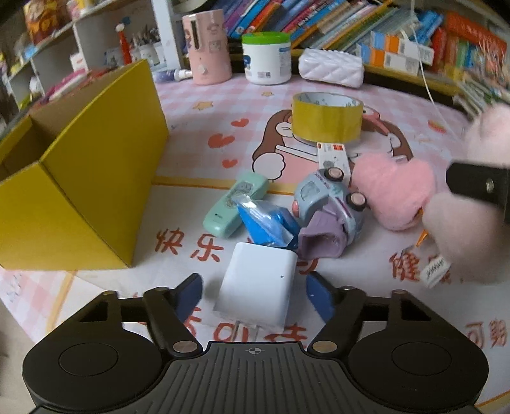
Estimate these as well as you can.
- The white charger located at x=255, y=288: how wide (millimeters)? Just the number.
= 42
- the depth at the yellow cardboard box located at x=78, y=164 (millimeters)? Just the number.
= 120
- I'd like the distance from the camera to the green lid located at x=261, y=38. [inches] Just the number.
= 13.0
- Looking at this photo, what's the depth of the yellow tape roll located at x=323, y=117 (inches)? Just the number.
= 9.0
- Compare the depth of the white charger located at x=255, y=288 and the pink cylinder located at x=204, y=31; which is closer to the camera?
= white charger
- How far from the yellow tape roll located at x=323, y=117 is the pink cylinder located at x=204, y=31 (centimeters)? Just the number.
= 32.1
